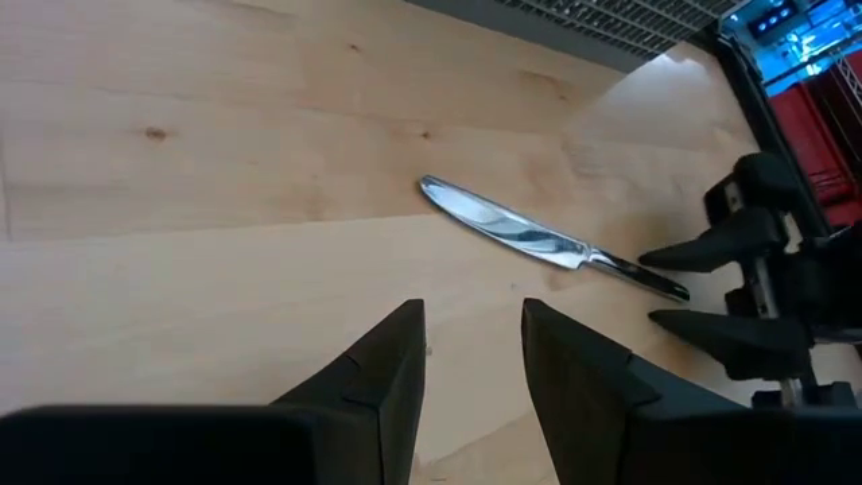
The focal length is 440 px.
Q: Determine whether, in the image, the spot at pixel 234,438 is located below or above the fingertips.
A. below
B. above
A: A
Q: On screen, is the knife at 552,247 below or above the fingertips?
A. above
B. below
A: A
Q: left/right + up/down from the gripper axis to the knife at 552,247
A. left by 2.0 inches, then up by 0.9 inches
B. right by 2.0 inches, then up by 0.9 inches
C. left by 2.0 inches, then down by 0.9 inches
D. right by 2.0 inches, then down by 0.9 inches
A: D
